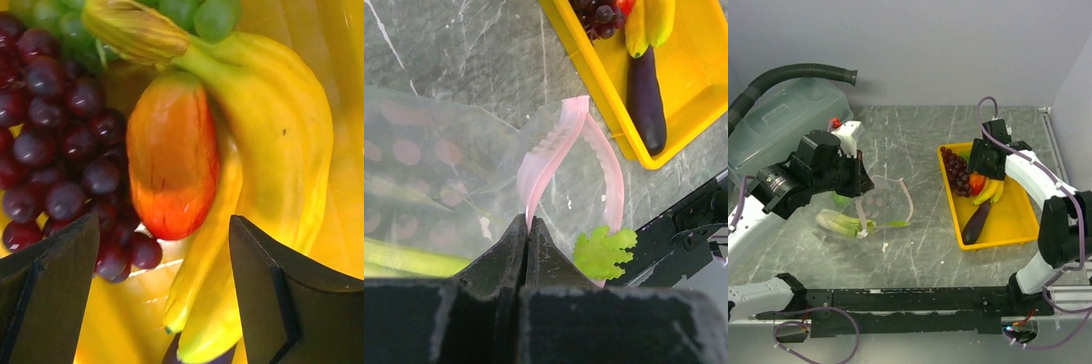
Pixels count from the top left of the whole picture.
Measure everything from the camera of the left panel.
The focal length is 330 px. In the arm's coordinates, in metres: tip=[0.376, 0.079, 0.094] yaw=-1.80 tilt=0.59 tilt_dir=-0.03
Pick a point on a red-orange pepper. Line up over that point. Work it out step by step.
Red-orange pepper: at (172, 155)
Where the gripper would land: (171, 205)
Offset right in the picture ≈ 0.002 m
Offset up in the picture ≈ 0.027 m
Picture right, in the arm's axes = (cos(yaw), sin(yaw)) = (cos(-1.80), sin(-1.80)) = (-0.227, -0.974)
Picture up, in the arm's axes = (-sin(yaw), cos(yaw)) = (0.974, -0.227)
Move = offset right × picture right + offset up × picture up = 0.002 × (-0.227, -0.974) + 0.027 × (0.974, -0.227) = (0.026, -0.008) m
New position = tip + move = (0.376, 0.079) + (0.026, -0.008) = (0.402, 0.071) m
Distance to move = √(0.026² + (-0.008)²) = 0.027 m
Lined up already (within 0.02 m)? 0.027 ≥ 0.02, so no
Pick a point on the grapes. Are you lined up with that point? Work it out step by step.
Grapes: at (38, 133)
Where the gripper would land: (171, 205)
Offset right in the picture ≈ -0.069 m
Offset up in the picture ≈ 0.035 m
Picture right, in the arm's axes = (cos(yaw), sin(yaw)) = (cos(-1.80), sin(-1.80)) = (-0.227, -0.974)
Picture up, in the arm's axes = (-sin(yaw), cos(yaw)) = (0.974, -0.227)
Move = offset right × picture right + offset up × picture up = -0.069 × (-0.227, -0.974) + 0.035 × (0.974, -0.227) = (0.050, 0.059) m
New position = tip + move = (0.376, 0.079) + (0.050, 0.059) = (0.426, 0.138) m
Distance to move = √(0.050² + 0.059²) = 0.077 m
Lined up (within 0.02 m)? 0.077 ≥ 0.02, so no
